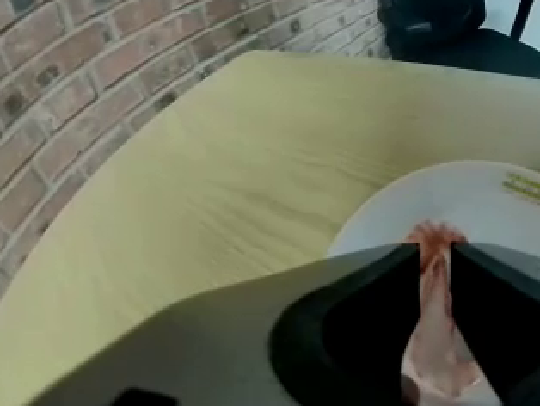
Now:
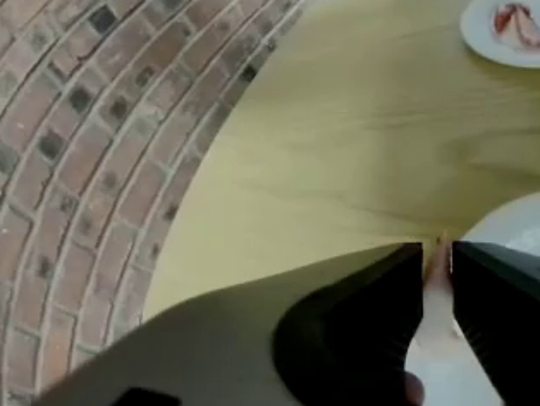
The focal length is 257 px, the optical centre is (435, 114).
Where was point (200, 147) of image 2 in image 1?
[88, 169]
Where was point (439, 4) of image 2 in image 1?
[348, 148]
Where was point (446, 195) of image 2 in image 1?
out of view
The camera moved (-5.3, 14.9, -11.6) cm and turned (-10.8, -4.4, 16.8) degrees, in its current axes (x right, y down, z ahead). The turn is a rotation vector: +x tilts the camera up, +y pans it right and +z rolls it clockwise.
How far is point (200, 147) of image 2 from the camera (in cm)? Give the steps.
Same point in image 1: (88, 169)
Lens distortion: too large to triangulate
Depth ~ 41.6 cm
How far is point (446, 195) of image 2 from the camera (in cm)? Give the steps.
Same point in image 1: out of view, so can't triangulate
Depth ~ 16.5 cm
